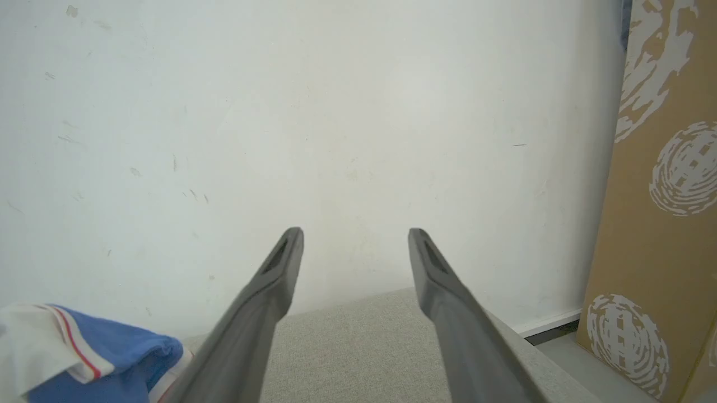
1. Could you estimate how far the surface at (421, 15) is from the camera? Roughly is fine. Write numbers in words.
forty-eight centimetres
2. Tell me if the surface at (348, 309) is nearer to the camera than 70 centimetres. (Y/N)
Y
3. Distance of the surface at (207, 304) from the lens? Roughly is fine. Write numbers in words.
fifty-two centimetres
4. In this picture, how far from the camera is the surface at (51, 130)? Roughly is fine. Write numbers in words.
forty centimetres
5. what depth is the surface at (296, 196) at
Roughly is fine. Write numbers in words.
fifty-one centimetres
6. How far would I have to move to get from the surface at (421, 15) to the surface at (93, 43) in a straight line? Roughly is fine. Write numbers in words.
fifty-two centimetres
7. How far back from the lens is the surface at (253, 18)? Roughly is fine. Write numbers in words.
forty-three centimetres
